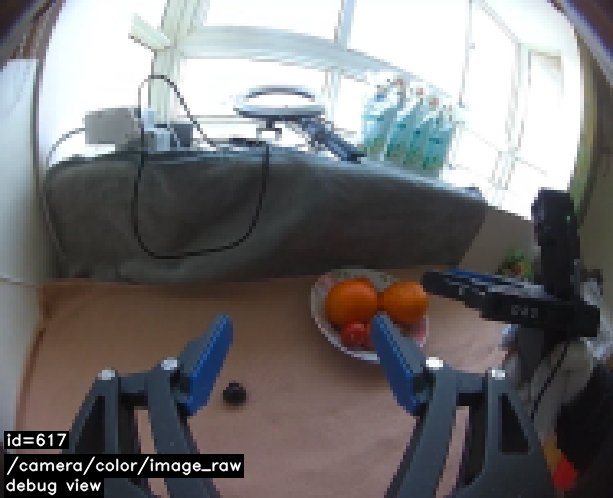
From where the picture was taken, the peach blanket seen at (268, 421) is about 19.3 cm away.
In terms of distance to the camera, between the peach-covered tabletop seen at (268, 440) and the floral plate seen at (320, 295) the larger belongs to the floral plate.
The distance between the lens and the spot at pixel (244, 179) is 26.2 cm.
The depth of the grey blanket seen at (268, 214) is 29.0 cm.
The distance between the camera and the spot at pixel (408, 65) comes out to 83.9 cm.
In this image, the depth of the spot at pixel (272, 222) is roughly 29.2 cm.
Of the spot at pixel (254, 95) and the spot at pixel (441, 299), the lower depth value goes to the spot at pixel (441, 299).
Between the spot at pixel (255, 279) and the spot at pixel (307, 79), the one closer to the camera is the spot at pixel (255, 279).
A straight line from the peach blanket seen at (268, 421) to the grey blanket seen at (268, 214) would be 23.9 cm long.
